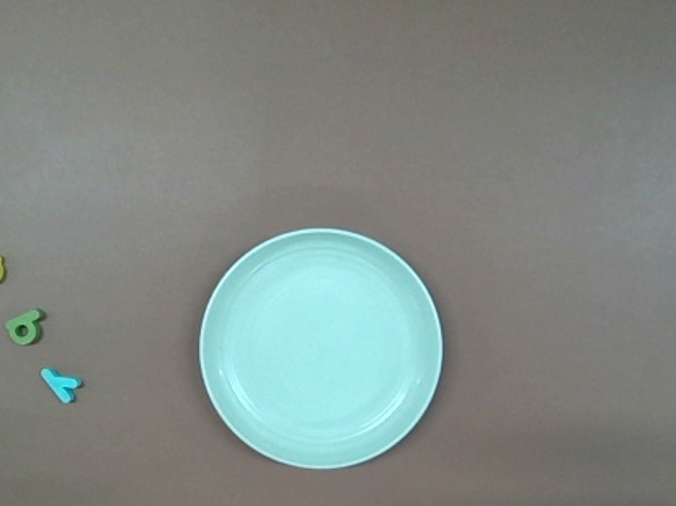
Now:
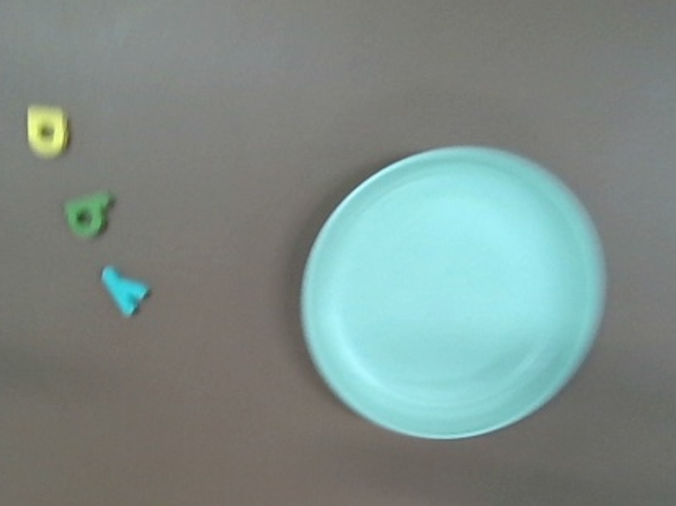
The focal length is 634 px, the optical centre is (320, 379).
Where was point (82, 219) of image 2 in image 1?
[20, 333]
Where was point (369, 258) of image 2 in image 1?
[252, 327]
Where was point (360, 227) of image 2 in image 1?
[239, 304]
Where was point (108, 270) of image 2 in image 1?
[46, 370]
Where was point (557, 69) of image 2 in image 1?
[370, 159]
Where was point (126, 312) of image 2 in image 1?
[65, 401]
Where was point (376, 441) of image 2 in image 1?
[289, 481]
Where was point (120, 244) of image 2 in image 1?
[53, 347]
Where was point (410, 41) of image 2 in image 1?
[253, 158]
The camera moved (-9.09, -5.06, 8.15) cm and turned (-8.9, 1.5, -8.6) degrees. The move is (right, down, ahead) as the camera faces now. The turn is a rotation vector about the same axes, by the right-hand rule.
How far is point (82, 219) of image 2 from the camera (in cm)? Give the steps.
Same point in image 1: (20, 333)
Lens distortion: small
Corrected for the turn = (20, 333) rotated by (8.9, -1.5, 8.6) degrees = (8, 183)
Parallax in x = 8 - 82 = -74 px
Pixels from centre = 8 - 320 = -312 px
Depth = (focal length * move right - pixels from centre * move ahead) / parallax = (634 * (-9.09) - (-312) * 8.15) / (-74) = (-5763.06 - (-2542.8)) / (-74) = -3220.26 / (-74) = 43.5 cm
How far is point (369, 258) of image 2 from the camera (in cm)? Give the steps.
Same point in image 1: (252, 327)
Lens distortion: small
Corrected for the turn = (252, 327) rotated by (8.9, -1.5, 8.6) degrees = (249, 215)
Parallax in x = 249 - 369 = -120 px
Pixels from centre = 249 - 320 = -71 px
Depth = (focal length * move right - pixels from centre * move ahead) / parallax = (634 * (-9.09) - (-71) * 8.15) / (-120) = (-5763.06 - (-578.65)) / (-120) = -5184.41 / (-120) = 43.2 cm
